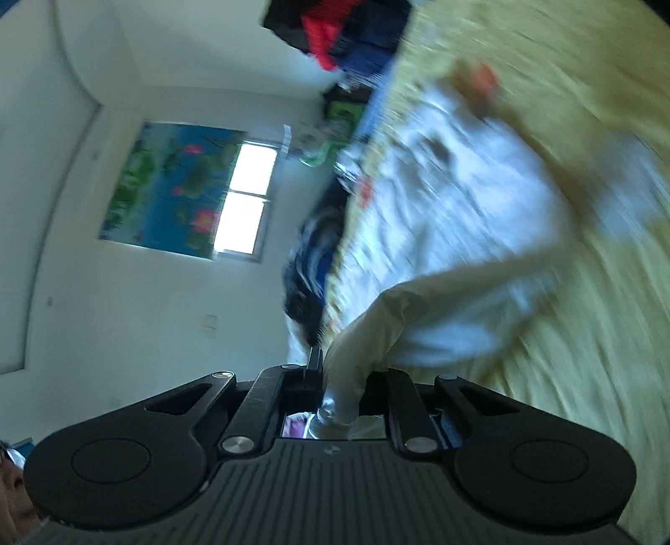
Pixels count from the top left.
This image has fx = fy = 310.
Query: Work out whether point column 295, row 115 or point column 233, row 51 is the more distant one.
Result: point column 295, row 115
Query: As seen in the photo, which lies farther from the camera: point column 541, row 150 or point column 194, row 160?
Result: point column 194, row 160
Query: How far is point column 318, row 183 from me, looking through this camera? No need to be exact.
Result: 2.7 m
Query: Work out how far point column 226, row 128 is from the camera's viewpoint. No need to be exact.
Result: 2.6 m
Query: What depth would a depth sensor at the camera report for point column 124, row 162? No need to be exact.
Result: 2.3 m
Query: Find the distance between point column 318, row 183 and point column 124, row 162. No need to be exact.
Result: 1.9 m
